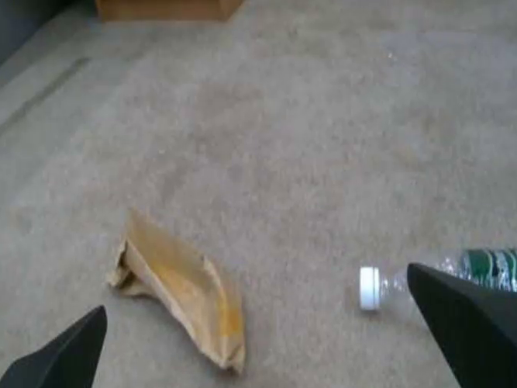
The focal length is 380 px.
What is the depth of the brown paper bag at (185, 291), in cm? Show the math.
Physical size ≈ 15.0 cm
Opposite edges: (120, 243), (245, 336)
Size in the image = √((245 − 120)² + (336 − 243)²) = 156 px
Depth = focal length × physical size ÷ size in the image = 380 × 15.0 ÷ 156 = 36.5 cm
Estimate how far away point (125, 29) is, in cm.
100.4
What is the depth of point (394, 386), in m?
0.324
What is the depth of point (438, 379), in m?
0.323
